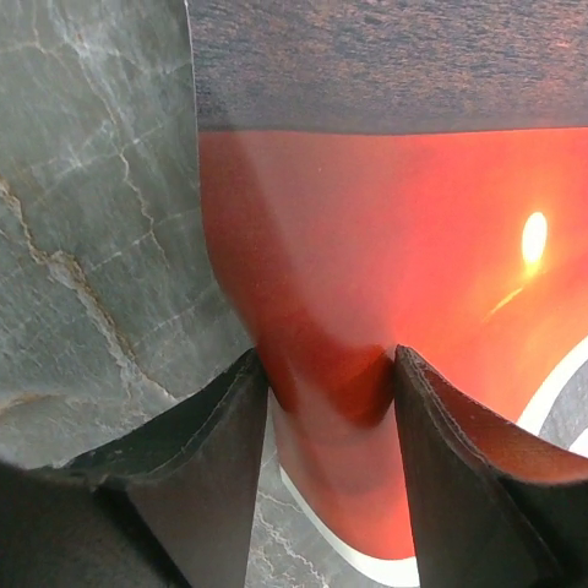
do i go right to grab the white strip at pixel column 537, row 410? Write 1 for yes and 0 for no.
1

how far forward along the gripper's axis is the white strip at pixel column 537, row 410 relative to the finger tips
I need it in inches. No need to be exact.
2

